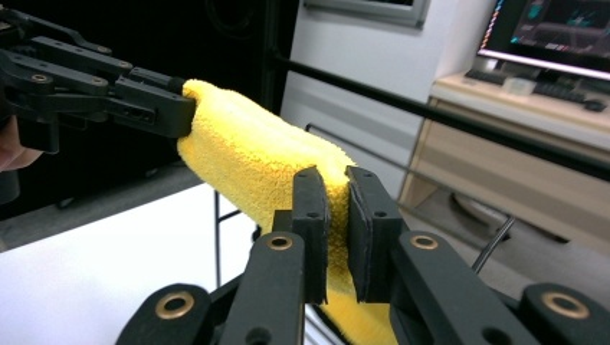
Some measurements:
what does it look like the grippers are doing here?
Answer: handling a cloth, maybe hanging or folding it
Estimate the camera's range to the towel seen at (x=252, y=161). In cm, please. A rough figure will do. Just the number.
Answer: 14
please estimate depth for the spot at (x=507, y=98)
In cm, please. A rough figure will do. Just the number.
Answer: 112
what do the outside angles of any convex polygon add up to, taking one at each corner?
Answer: they always add up to 360 degrees.
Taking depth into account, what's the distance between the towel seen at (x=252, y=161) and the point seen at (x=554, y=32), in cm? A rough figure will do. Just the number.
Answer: 164
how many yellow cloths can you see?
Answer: just one
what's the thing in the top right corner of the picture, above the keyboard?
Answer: a computer screen
